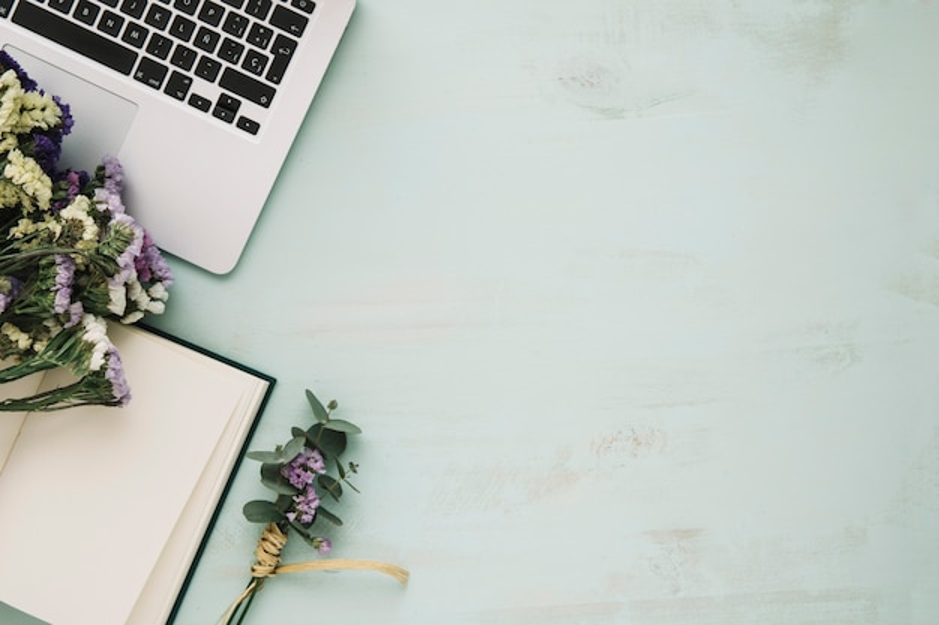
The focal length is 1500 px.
(1) I'm wondering how far pixel <552, 224> is from the purple flower at pixel <63, 282>.
Solution: I'd say 14.4 inches.
(2) How far does the purple flower at pixel <63, 282> lie from the point of view of this shot?
Solution: Its depth is about 39.1 inches.
(3) Based on this photo, what's the distance between the white flower at pixel <96, 340> and the eucalyptus sprig at pixel <306, 474>?
Solution: Estimated: 7.3 inches.
(4) What distance separates the eucalyptus sprig at pixel <306, 474> from the camera?
Solution: Its depth is about 43.0 inches.
